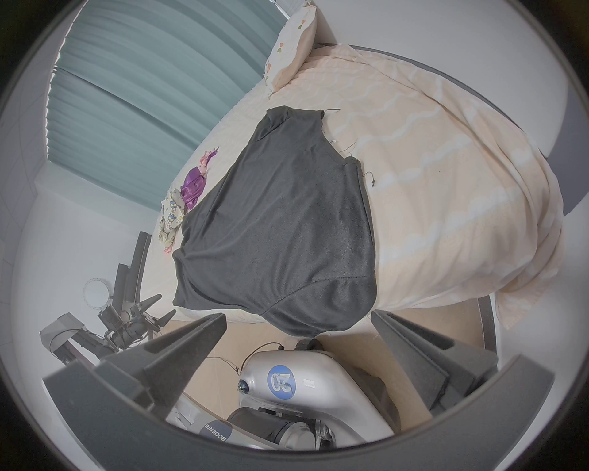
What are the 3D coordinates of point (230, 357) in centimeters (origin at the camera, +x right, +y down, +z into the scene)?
(-38.6, 73.4, 77.8)

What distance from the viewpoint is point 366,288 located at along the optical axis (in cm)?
14.9

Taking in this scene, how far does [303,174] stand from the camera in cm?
24.7

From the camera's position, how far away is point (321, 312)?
18.7 centimetres

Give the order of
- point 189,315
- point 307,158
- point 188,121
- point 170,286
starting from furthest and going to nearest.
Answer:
1. point 188,121
2. point 170,286
3. point 189,315
4. point 307,158

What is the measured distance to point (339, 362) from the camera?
0.320m

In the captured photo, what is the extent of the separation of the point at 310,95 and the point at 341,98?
13.5cm

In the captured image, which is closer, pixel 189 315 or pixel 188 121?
pixel 189 315

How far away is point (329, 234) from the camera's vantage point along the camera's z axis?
0.616 ft

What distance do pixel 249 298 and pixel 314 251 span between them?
5.13 inches

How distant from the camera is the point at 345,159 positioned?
0.194 metres

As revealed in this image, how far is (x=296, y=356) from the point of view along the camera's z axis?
360 mm

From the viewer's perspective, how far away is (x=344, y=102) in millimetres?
256

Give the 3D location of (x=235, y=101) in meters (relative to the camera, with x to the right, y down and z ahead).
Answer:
(-0.570, -1.305, 1.197)

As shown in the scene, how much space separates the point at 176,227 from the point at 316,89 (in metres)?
0.816

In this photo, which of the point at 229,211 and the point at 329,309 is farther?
the point at 229,211

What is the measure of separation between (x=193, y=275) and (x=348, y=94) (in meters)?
0.585

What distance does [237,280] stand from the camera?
268 mm

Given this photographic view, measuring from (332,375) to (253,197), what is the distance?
0.438 meters

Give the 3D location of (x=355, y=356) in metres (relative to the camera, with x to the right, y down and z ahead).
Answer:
(0.214, 0.420, 0.448)

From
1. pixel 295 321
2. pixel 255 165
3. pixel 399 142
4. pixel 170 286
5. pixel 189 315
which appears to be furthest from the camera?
pixel 170 286

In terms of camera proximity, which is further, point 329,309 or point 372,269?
point 329,309

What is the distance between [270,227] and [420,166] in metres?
0.222
